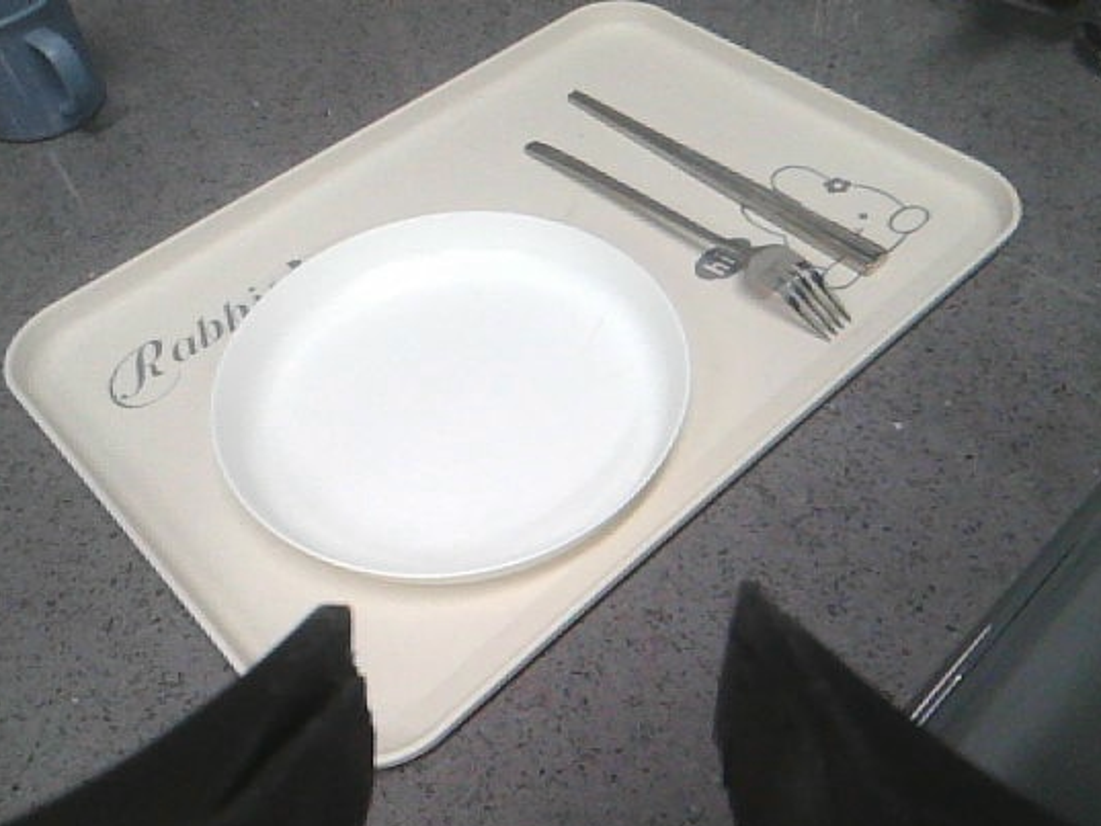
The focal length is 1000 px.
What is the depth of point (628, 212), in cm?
46.2
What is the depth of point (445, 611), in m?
0.345
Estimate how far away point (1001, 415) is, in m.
0.378
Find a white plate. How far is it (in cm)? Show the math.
Location: (454, 394)
Endpoints: (214, 395), (687, 395)
Size in the image = 687 − 214 = 473 px
Physical size ≈ 18.2 cm
Distance = focal length × physical size ÷ size in the image = 1000 × 18.2 ÷ 473 = 38.5 cm
